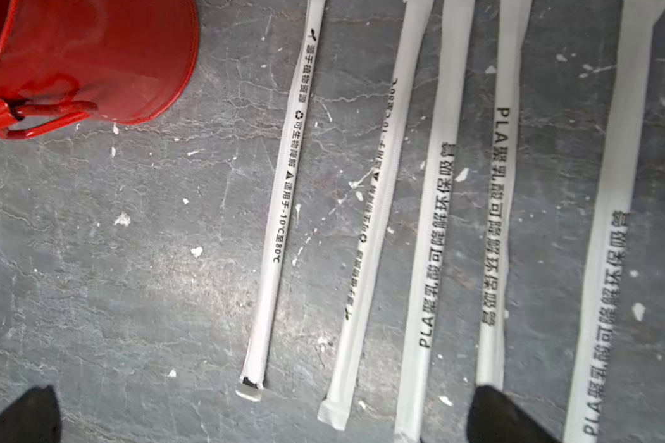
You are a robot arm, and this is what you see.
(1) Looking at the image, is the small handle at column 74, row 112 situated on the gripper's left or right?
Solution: Left, as far as I can tell.
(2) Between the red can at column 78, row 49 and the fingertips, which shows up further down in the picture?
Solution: The fingertips are further down in the picture.
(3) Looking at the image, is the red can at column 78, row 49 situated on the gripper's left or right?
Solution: Left, as far as I can tell.
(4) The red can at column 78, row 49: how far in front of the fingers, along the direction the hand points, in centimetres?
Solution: Looks like 9.6 centimetres.
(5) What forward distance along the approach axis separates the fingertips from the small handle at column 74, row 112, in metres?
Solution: About 0.104 metres.
